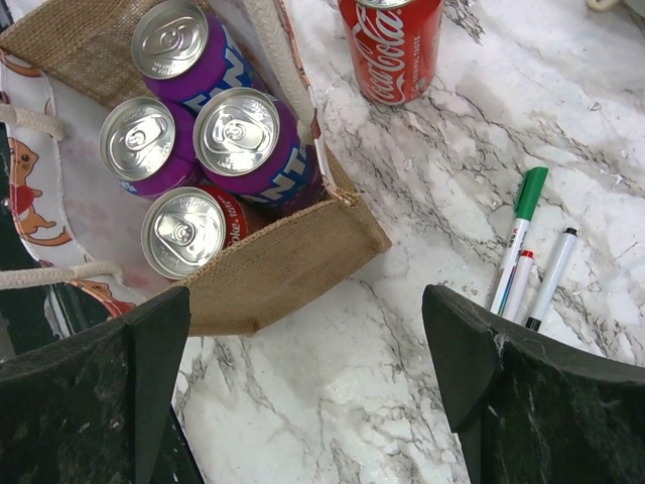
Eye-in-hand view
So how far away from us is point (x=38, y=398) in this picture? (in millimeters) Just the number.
68
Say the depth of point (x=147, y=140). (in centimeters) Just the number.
24.1
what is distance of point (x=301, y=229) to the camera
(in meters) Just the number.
0.186
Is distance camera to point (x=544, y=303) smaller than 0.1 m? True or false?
False
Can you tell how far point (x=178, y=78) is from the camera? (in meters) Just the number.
0.244
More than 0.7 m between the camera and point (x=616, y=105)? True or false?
False
